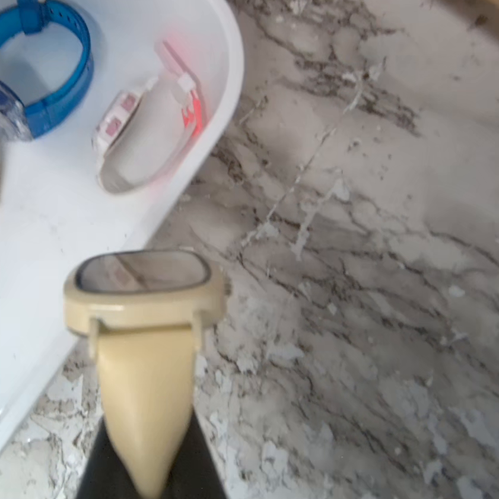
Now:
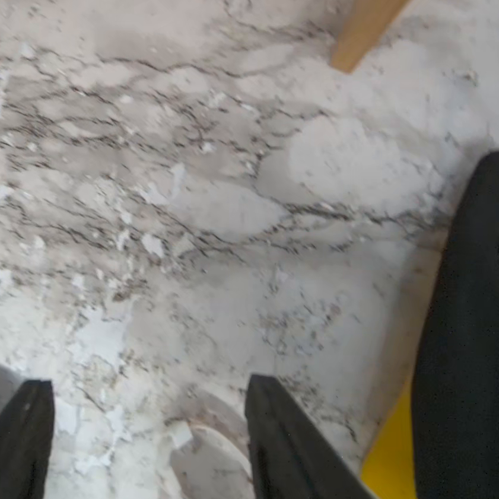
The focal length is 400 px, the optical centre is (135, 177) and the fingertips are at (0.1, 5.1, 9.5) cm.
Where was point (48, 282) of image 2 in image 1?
[331, 486]
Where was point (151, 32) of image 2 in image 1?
[498, 218]
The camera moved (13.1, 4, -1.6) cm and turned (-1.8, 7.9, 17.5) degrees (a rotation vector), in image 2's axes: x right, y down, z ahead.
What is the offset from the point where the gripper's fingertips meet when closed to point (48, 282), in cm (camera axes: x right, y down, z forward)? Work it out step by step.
Match in image 1: (331, 486)
Lens distortion: small
Corrected for the turn = (331, 486) rotated by (1.8, -7.9, -17.5) degrees = (337, 389)
Disparity in x = 337 - 48 = 289 px
Pixels from centre = 337 - 135 = 202 px
Depth = (focal length * move right - pixels from centre * move ahead) / disparity = (400 * 13.1 - 202 * (-1.6)) / 289 = (5240 - (-323.2)) / 289 = 5563.2 / 289 = 19.2 cm
Right of the camera ≈ -4.2 cm
Down from the camera ≈ 4.7 cm
From the fingertips = (right, down, depth) - fingertips = (-4.2, 4.7, 19.2) - (0.1, 5.1, 9.5) = (-4.3, -0.4, 9.7) cm
Between the fingers? no
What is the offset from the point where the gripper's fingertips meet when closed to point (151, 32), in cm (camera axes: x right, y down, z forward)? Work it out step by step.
Match in image 1: (498, 218)
Lens distortion: small
Corrected for the turn = (498, 218) rotated by (1.8, -7.9, -17.5) degrees = (403, 110)
Disparity in x = 403 - 151 = 252 px
Pixels from centre = 403 - 135 = 268 px
Depth = (focal length * move right - pixels from centre * move ahead) / disparity = (400 * 13.1 - 268 * (-1.6)) / 252 = (5240 - (-428.8)) / 252 = 5668.8 / 252 = 22.5 cm
Right of the camera ≈ 0.9 cm
Down from the camera ≈ -7.6 cm
From the fingertips = (right, down, depth) - fingertips = (0.9, -7.6, 22.5) - (0.1, 5.1, 9.5) = (0.8, -12.7, 13.0) cm
Between the fingers? no
